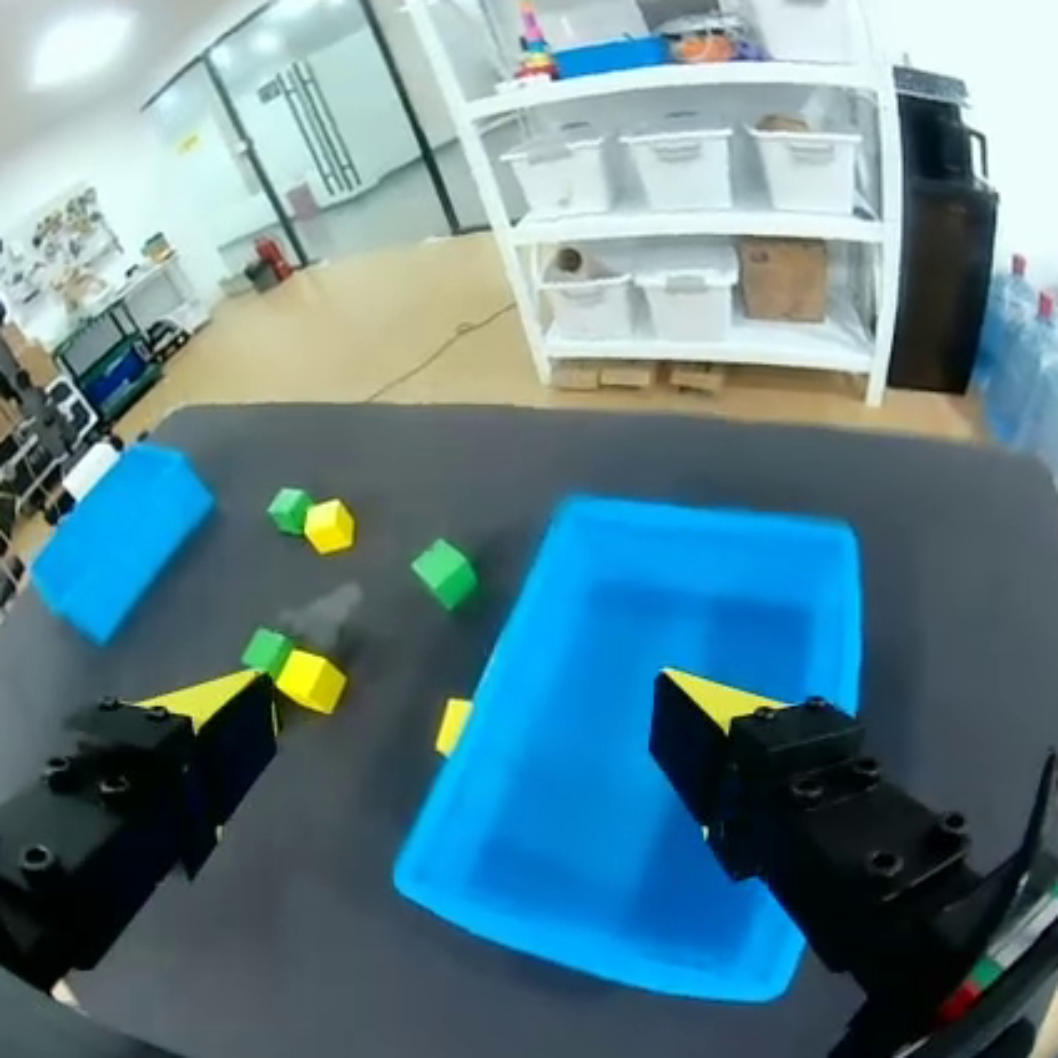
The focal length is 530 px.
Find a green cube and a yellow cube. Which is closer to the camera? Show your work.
Green cube: pixel (445, 567), depth ~ 35.4 cm
Yellow cube: pixel (310, 679), depth ~ 31.8 cm
Depths: 31.8 < 35.4
Closer to the camera: yellow cube
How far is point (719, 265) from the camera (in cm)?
128.6
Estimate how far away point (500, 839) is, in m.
0.238
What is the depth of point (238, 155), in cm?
338.2
